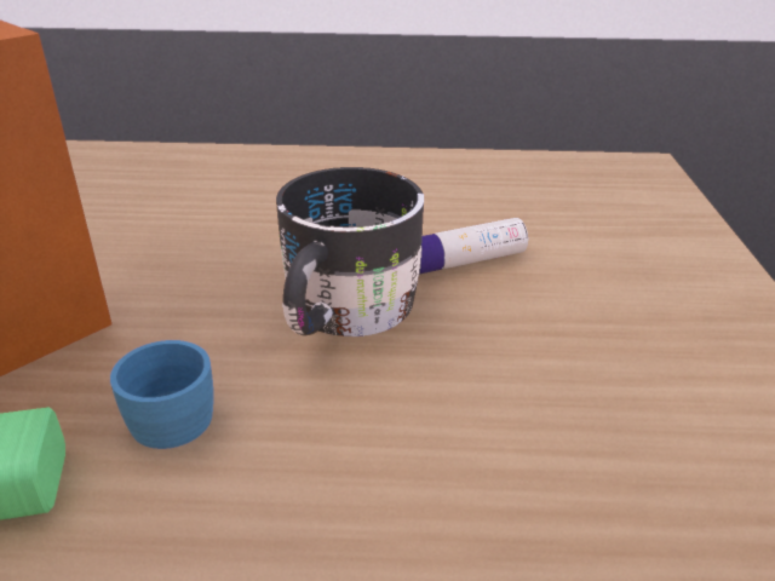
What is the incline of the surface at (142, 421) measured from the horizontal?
86°
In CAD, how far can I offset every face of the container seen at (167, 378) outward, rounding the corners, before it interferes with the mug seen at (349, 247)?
3.7 centimetres
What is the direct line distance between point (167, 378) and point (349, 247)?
9.8 centimetres
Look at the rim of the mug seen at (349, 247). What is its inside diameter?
6.6 centimetres
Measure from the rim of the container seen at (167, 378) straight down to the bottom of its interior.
2.4 centimetres
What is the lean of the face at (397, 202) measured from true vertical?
1°
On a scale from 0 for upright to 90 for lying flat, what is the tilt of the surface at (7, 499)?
0°
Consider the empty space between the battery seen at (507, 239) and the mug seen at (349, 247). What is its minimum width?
0.7 centimetres
